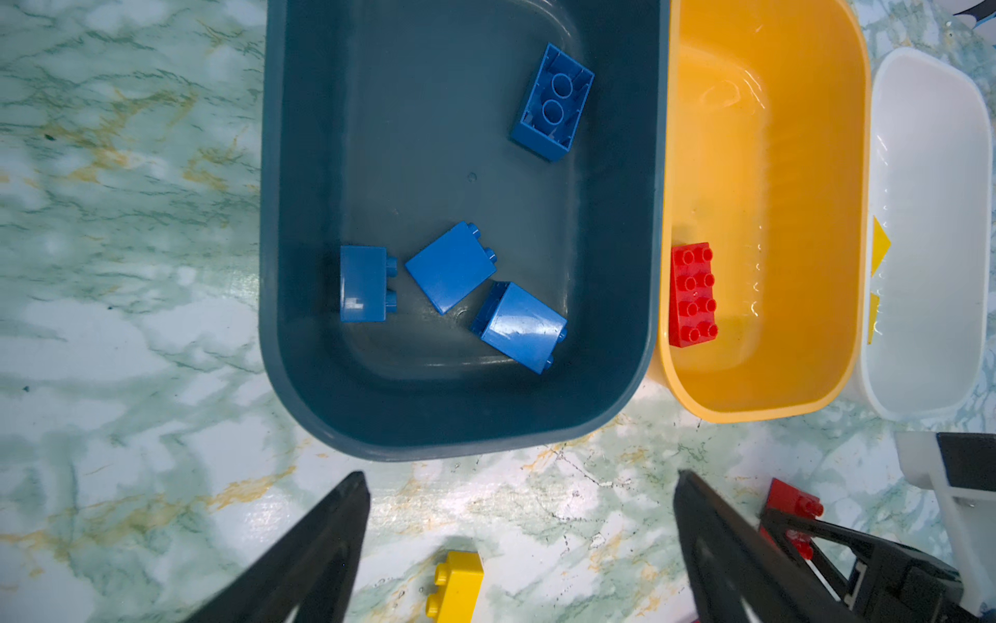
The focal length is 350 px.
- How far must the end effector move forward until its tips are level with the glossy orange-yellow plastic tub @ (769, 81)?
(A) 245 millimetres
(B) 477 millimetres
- A
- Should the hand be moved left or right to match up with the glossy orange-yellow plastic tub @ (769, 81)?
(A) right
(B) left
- A
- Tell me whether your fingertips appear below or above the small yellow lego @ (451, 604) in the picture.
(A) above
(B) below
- A
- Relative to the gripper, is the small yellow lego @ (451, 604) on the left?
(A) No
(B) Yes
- B
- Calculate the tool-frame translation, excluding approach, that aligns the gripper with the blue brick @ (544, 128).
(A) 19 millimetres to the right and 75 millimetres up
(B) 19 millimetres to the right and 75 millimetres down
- A
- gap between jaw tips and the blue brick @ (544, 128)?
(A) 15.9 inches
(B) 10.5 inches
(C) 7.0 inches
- C
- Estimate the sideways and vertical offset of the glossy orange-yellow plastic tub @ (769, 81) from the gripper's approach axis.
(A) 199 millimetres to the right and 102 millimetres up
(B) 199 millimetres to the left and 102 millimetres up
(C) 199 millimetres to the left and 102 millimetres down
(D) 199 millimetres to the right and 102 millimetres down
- A
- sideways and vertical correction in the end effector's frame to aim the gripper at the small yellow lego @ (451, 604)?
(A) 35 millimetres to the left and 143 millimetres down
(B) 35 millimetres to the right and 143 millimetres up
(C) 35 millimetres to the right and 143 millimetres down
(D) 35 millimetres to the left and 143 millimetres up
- A
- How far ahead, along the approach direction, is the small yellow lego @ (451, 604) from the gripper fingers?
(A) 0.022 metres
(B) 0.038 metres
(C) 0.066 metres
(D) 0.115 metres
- B
